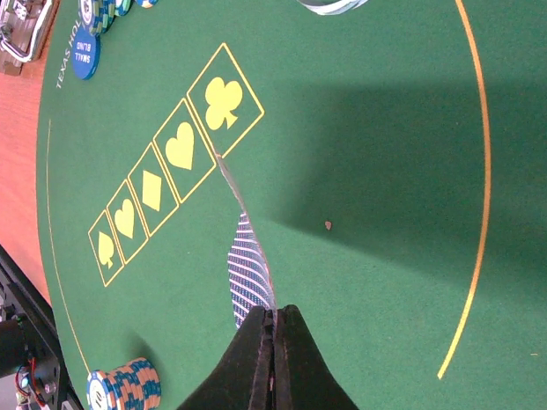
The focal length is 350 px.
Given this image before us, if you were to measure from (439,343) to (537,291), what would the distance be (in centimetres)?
3.9

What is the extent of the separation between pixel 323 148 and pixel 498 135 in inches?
2.72

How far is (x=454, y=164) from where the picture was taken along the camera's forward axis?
0.126 meters

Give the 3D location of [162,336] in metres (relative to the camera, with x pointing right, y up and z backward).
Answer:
(-0.080, -0.095, -0.249)

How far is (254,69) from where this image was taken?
0.605 ft

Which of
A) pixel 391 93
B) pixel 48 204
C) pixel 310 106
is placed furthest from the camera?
pixel 48 204

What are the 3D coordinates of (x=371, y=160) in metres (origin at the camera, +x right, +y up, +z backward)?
(0.041, 0.019, -0.146)

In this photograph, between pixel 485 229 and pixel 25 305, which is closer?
pixel 485 229

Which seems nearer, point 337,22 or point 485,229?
point 485,229

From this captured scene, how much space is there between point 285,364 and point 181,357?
199 mm

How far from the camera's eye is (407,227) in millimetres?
138

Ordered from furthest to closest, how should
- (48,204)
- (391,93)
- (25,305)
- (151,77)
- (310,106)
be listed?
(25,305)
(48,204)
(151,77)
(310,106)
(391,93)

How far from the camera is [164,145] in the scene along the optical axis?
23.8 cm

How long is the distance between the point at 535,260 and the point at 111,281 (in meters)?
0.293

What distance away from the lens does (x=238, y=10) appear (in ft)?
0.623

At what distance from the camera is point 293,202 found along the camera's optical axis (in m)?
0.172

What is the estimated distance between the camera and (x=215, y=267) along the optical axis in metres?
0.211

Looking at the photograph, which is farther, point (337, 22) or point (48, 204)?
point (48, 204)

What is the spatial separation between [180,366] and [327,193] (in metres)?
0.167

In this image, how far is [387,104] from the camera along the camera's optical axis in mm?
141

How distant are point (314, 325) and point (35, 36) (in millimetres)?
413

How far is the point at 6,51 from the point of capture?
38.3 centimetres

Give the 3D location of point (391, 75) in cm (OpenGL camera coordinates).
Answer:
(4.8, 5.3, -13.9)
